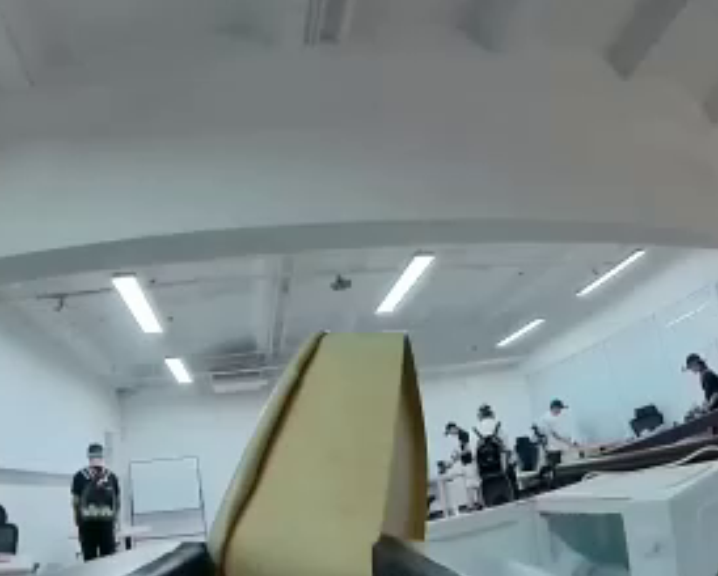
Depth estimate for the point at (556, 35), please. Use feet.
9.4 feet

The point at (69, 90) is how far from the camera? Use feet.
5.5 feet

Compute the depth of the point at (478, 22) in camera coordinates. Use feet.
8.4 feet

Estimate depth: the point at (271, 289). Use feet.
16.0 feet

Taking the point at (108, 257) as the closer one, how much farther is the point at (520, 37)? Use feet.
4.2 feet

